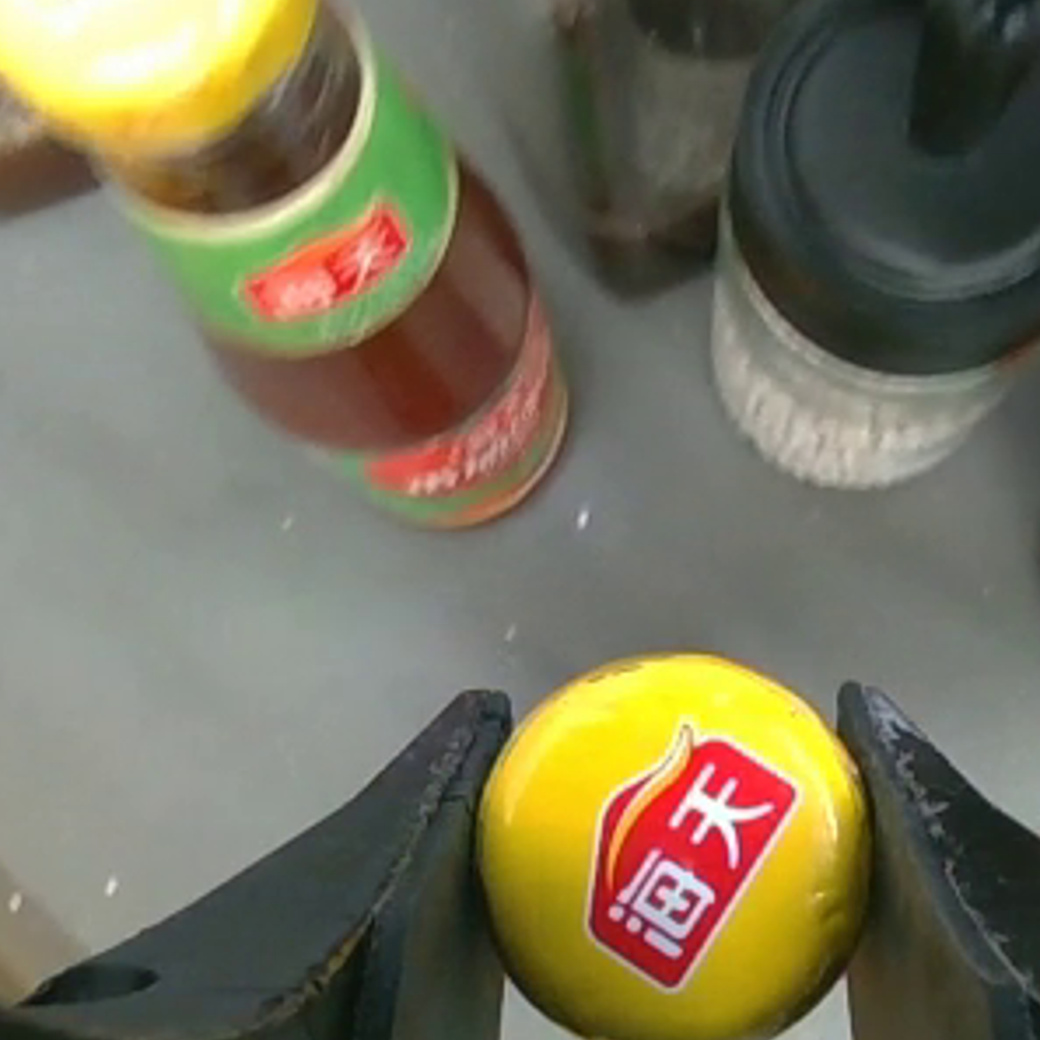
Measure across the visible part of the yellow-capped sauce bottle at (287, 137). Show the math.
Real span ~ 3.3 cm
Endpoints: (153, 243), (382, 63)
Apparent span = sqrt((382 - 153)**2 + (243 - 63)**2) = 291 px
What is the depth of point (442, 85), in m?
0.32
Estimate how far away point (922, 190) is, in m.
0.20
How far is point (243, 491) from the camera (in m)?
0.31
